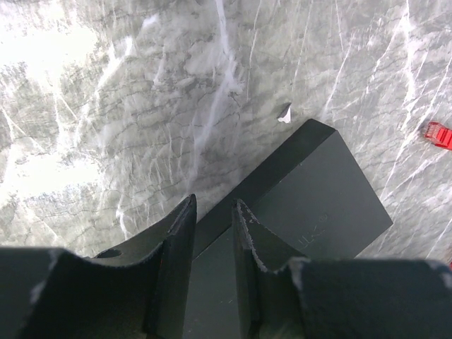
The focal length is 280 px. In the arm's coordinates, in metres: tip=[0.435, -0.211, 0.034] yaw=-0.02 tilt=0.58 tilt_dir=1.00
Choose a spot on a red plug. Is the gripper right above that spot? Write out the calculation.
Red plug: pixel (438, 134)
Spot straight below the gripper: (204, 188)
Offset right in the image ≈ 0.178 m
Offset up in the image ≈ 0.023 m
Image right, in the arm's axes = (cos(yaw), sin(yaw)) = (cos(-0.02), sin(-0.02)) = (1.000, -0.020)
Image up, in the arm's axes = (-sin(yaw), cos(yaw)) = (0.020, 1.000)
Move = offset right × image right + offset up × image up = 0.178 × (1.000, -0.020) + 0.023 × (0.020, 1.000) = (0.178, 0.019) m
New position = tip + move = (0.435, -0.211) + (0.178, 0.019) = (0.613, -0.192) m
Distance to move = √(0.178² + 0.019²) = 0.179 m
Lined up (within 0.02 m)? 0.179 ≥ 0.02, so no
